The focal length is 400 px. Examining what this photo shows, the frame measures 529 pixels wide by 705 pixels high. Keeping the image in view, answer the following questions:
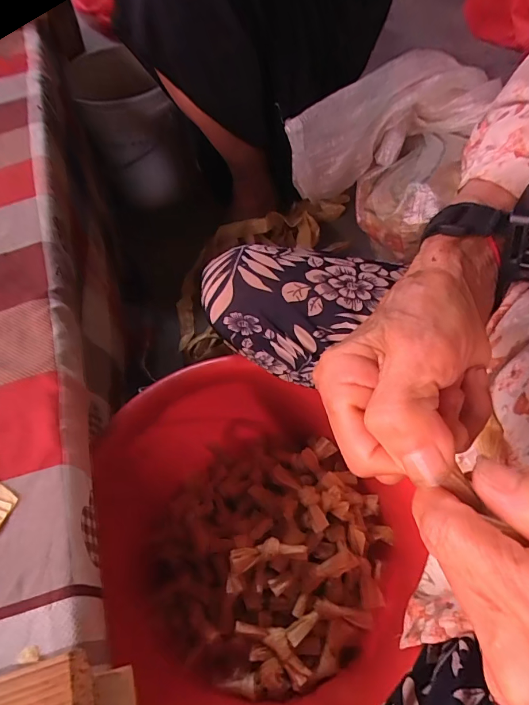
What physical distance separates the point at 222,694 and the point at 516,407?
38.5 centimetres

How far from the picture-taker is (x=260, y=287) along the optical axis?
32.4cm

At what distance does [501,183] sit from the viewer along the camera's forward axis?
0.728ft

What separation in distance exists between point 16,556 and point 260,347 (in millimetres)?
219

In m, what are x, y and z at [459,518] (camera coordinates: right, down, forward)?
(0.064, 0.054, 0.132)

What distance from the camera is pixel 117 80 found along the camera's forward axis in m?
0.783

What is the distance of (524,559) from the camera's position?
0.118 metres

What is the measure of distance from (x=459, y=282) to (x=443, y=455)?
8.0 cm

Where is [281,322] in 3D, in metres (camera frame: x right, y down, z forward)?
(0.014, -0.024, 0.323)

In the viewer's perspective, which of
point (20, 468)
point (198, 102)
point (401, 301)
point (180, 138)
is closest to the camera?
point (401, 301)

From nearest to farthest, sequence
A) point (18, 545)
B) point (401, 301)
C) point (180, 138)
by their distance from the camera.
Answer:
point (401, 301) < point (18, 545) < point (180, 138)

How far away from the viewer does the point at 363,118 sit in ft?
1.990

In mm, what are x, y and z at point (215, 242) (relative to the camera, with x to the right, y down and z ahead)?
(-96, -217, 798)

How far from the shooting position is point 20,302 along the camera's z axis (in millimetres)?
354

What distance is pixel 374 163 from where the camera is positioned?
683 millimetres

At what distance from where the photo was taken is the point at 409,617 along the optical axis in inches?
11.09

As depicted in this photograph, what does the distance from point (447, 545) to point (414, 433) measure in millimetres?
36

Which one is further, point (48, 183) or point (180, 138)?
point (180, 138)

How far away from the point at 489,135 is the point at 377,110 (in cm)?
42.9

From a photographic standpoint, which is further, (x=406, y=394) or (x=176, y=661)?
(x=176, y=661)

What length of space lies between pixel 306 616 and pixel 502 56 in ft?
4.660

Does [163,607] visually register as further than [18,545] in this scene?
Yes

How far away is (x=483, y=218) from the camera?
0.199m
